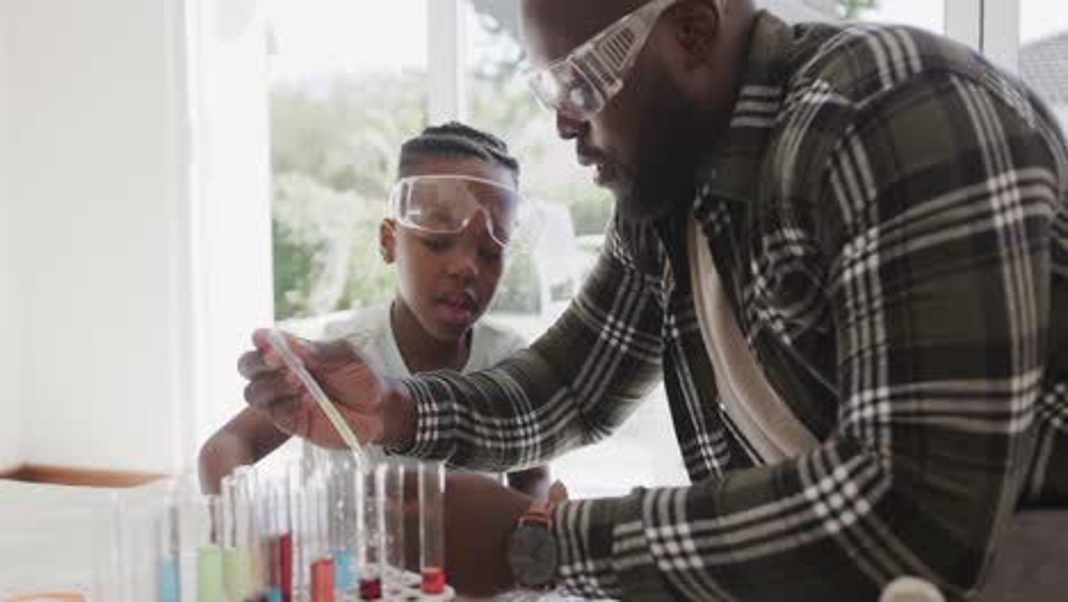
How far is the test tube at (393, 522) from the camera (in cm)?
87.2
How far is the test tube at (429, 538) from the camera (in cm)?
86.0
